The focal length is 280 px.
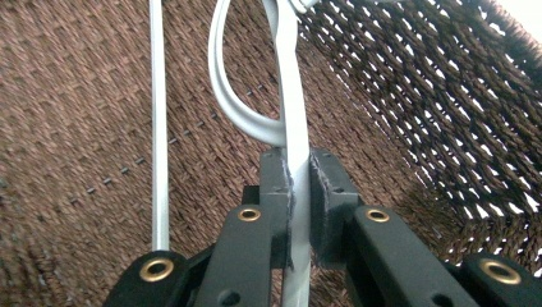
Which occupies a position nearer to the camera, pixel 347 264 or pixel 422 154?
pixel 347 264

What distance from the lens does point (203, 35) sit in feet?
0.76

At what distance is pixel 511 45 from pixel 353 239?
0.14 meters

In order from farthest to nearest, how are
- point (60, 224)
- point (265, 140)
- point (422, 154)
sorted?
point (422, 154)
point (60, 224)
point (265, 140)

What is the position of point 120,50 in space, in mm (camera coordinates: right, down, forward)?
(-116, -80, 213)

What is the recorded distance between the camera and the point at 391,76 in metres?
0.20

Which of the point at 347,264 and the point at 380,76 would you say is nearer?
the point at 347,264

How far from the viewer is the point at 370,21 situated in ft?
0.63

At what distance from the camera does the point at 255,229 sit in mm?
66

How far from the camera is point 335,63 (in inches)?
9.50

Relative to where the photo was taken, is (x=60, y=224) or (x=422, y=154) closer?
(x=60, y=224)

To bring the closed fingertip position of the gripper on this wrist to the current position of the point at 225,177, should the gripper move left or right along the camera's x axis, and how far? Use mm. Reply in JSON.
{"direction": "left", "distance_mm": 42}

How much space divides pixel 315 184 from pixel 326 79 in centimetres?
16.9

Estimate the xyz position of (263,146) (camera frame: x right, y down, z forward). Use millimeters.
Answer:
(-4, -5, 210)

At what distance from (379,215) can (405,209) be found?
0.16 metres

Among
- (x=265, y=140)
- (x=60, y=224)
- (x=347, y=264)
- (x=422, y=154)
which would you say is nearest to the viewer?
(x=347, y=264)

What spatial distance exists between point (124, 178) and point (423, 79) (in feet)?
0.69

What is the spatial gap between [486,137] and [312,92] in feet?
0.41

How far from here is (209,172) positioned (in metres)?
0.20

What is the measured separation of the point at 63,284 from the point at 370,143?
23.0 cm

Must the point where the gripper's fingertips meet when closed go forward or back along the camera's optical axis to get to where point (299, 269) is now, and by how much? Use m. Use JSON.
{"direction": "back", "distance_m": 0.023}

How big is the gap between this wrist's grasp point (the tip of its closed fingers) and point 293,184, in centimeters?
1.5

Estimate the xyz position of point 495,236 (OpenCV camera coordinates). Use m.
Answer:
(0.146, 0.054, 0.178)

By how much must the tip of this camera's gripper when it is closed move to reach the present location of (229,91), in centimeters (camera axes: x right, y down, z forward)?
(-3.0, -3.5, 1.7)

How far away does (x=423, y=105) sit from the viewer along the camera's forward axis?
19.3 centimetres

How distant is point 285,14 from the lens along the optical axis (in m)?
0.14

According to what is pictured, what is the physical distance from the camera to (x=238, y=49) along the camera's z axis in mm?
232
